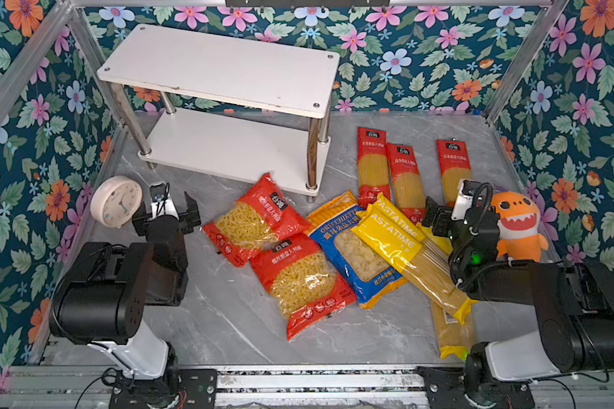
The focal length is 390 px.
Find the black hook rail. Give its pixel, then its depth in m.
(261, 0), 0.939 m
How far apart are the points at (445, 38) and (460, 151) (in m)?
0.321
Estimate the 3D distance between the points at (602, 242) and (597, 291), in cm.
45.7
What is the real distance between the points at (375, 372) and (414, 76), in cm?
79.9
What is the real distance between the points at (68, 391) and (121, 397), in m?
0.116
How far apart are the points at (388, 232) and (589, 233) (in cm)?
46.0
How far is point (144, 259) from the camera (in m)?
0.535
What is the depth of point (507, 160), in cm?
117.1
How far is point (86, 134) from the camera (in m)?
1.101
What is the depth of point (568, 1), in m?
0.932
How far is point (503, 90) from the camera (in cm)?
116.4
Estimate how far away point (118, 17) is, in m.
1.009
